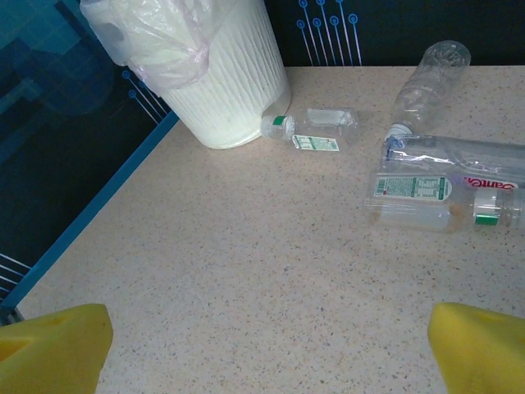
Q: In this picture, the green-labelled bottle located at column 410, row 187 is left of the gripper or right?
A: Right
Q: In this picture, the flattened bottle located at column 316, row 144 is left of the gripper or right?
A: Right
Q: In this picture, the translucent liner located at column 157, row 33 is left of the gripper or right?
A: Left
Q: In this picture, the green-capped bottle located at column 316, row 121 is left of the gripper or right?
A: Right
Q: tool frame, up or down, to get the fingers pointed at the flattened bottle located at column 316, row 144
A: Down
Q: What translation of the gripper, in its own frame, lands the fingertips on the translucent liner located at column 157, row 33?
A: Left by 14.6 centimeters, up by 8.4 centimeters and forward by 41.3 centimeters
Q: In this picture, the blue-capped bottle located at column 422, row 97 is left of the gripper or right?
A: Right
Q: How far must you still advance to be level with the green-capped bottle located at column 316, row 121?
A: 41.6 centimeters
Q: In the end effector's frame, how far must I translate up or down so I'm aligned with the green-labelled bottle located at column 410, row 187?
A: Down by 7.0 centimeters
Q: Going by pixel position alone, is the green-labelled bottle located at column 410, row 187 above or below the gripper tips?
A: Above
